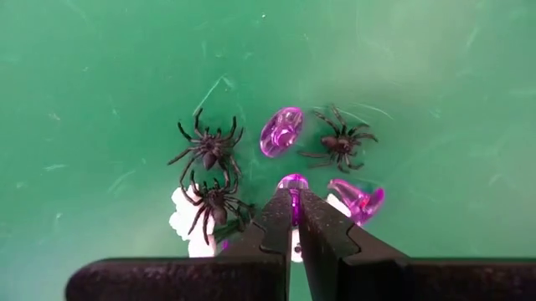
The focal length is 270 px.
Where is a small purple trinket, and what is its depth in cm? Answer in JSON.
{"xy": [281, 130], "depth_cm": 11.8}
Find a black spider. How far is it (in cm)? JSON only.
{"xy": [341, 142], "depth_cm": 12.2}
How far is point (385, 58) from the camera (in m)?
0.116
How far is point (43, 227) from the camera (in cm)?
12.3
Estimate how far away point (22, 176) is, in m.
0.116
